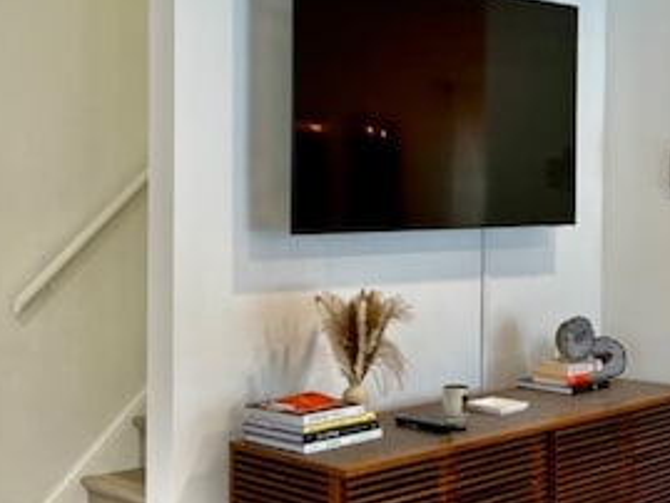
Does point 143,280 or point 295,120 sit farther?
point 143,280

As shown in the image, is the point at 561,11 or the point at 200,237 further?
the point at 561,11

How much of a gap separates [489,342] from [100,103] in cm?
165

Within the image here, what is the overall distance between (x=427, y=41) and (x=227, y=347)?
3.77ft

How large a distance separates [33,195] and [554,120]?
6.14 ft

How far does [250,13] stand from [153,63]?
330 millimetres

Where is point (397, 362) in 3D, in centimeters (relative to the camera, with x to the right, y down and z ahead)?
(20, 36, 379)

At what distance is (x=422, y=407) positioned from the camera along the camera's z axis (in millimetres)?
3834

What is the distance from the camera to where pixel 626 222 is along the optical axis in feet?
15.0

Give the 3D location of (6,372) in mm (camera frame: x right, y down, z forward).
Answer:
(-1121, 411, 3948)

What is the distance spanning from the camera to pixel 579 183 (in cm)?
454

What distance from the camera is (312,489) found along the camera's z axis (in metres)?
3.04

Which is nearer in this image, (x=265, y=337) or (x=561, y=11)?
(x=265, y=337)

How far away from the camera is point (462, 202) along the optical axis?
385cm

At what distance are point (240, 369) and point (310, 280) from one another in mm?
374

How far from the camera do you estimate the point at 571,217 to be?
4354mm

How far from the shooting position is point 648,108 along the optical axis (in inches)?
177

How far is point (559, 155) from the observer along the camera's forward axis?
426 centimetres

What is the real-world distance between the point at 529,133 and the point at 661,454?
1.19 metres

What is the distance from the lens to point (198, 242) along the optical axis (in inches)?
128

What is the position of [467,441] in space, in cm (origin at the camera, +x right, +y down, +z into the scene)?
(37, 53, 330)
